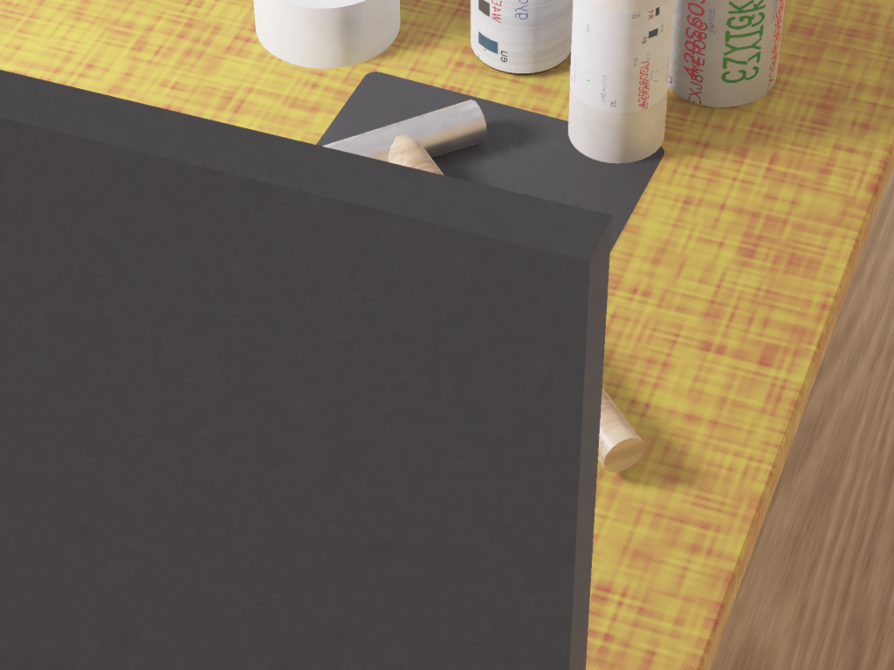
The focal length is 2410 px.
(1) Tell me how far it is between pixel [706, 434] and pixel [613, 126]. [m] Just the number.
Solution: 0.23
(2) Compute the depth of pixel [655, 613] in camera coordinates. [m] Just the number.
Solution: 1.23
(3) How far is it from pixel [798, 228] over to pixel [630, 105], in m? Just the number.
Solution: 0.12
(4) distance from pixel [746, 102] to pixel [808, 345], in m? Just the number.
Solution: 0.21
